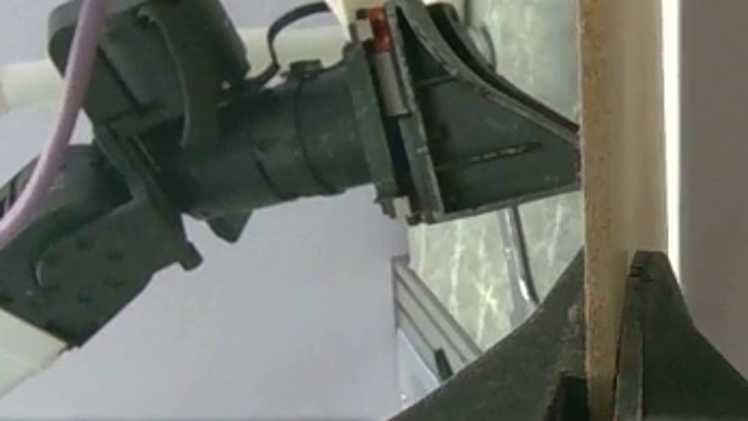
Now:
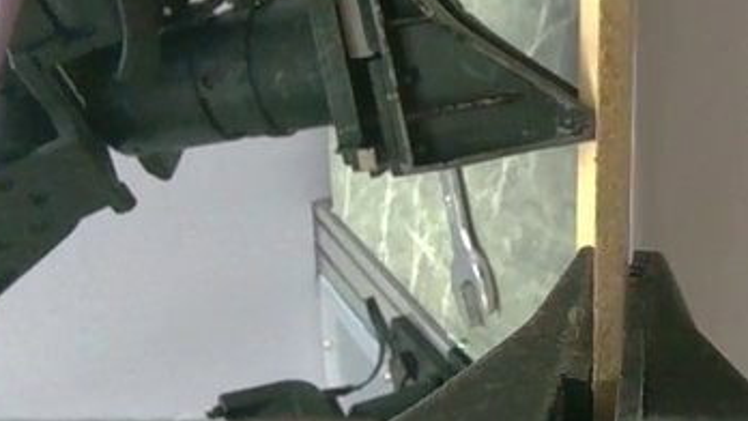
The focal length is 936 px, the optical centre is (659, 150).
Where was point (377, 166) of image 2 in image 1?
[411, 214]
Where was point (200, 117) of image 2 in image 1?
[258, 179]
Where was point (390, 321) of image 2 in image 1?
[454, 368]
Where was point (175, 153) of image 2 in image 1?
[242, 215]
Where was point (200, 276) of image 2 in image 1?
[286, 327]
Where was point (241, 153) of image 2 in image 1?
[326, 210]
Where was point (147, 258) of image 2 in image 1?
[237, 310]
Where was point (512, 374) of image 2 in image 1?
on the gripper
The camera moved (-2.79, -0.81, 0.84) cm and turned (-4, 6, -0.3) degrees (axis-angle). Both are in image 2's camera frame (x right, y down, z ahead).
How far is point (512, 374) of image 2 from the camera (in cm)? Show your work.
Match in image 1: it moves with the camera, so can't triangulate
Estimated depth ≈ 9.2 cm
